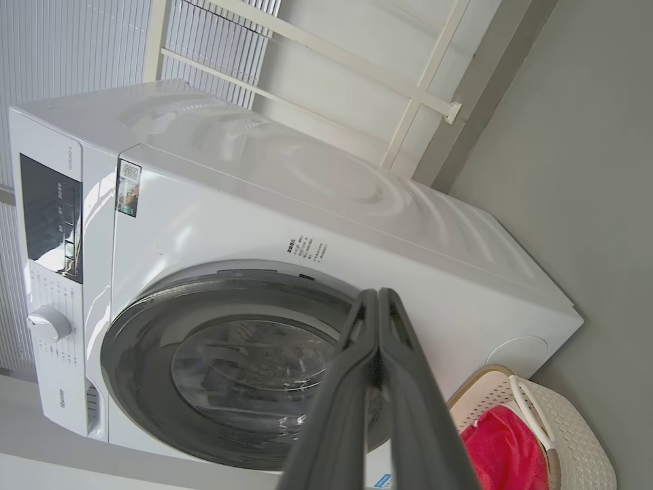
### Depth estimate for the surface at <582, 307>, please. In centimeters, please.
52.2 cm.

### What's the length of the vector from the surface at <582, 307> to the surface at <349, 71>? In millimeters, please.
1137 mm.

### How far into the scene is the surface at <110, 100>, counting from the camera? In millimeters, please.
529 mm.

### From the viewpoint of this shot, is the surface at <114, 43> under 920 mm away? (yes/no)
No.

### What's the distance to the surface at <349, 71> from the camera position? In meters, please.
1.302 m.

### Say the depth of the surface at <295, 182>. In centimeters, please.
51.2 cm.

